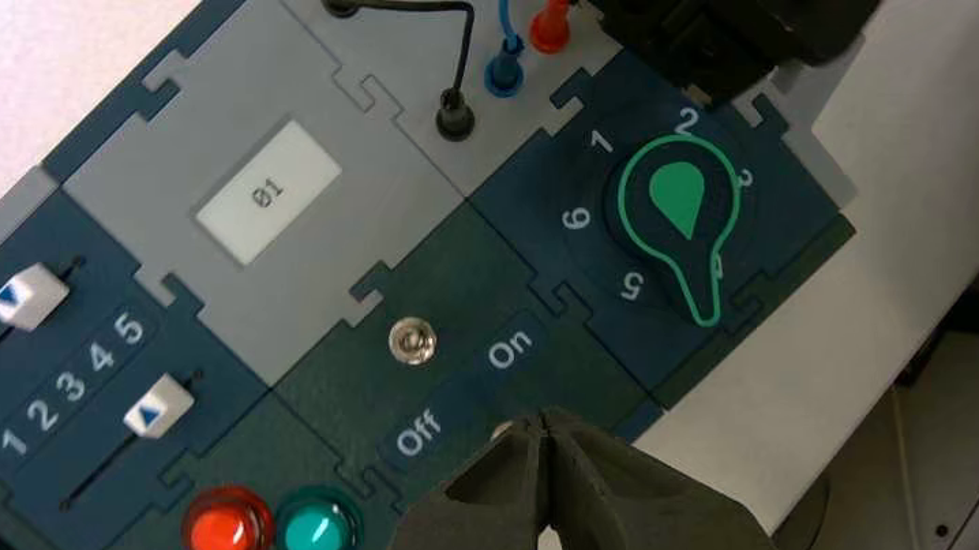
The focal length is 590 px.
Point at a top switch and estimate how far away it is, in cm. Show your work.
Position in the image: (412, 343)
Endpoints: (389, 341), (437, 341)
Apparent size = 437 - 389 = 48 px
Real size ≈ 1.7 cm
Distance = focal length * real size / apparent size = 590 * 1.7 / 48 = 20.9 cm
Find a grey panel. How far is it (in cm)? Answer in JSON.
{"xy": [173, 164], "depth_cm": 20.5}
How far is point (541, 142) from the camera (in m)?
0.212
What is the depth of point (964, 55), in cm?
30.1
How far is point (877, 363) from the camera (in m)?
0.320
